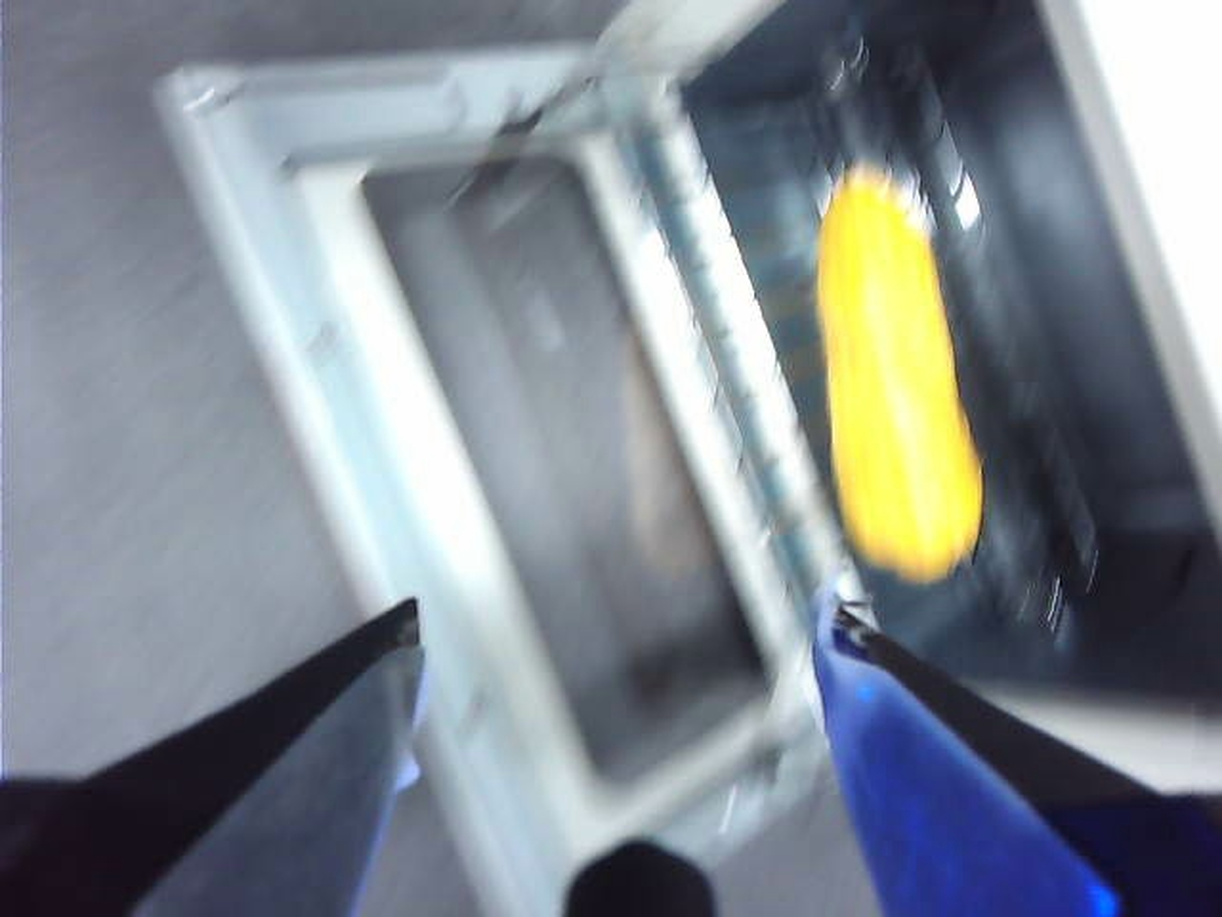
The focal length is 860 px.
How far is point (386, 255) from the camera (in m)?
0.30
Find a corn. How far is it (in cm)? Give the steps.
Location: (905, 463)
Opposite edges: (829, 387), (953, 363)
Span in pixels = sqrt((953 - 829)^2 + (387 - 363)^2) = 126 px
Actual span: about 4.0 cm
Distance from the camera = focal length * actual span / span in pixels = 860 * 4.0 / 126 = 27.3 cm
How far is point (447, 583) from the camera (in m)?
0.28
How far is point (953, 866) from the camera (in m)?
0.09
